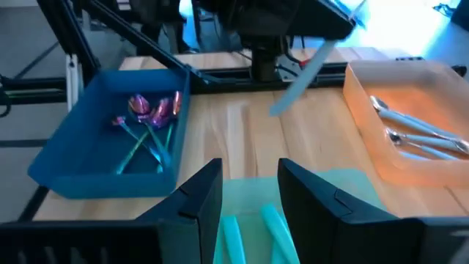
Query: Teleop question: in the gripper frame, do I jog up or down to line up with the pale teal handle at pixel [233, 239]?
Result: In the gripper frame, pointing straight at the pale teal handle at pixel [233, 239] requires the gripper to move down.
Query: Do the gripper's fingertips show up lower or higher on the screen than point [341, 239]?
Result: The gripper's fingertips are higher in the 2D image.
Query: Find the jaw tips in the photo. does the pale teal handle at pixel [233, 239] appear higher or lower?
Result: The pale teal handle at pixel [233, 239] is lower in the photo.
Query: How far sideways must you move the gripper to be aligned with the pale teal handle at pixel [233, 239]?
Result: That's 1.1 cm to the left.
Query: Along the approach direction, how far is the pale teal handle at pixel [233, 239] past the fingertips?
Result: Roughly 12.4 cm ahead of the tips.
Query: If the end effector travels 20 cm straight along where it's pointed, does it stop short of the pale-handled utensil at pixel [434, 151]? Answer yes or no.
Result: Yes.
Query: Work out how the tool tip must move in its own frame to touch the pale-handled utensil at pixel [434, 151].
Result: The gripper should go 30.6 cm to the right, 10.3 cm down and 24.2 cm forward.
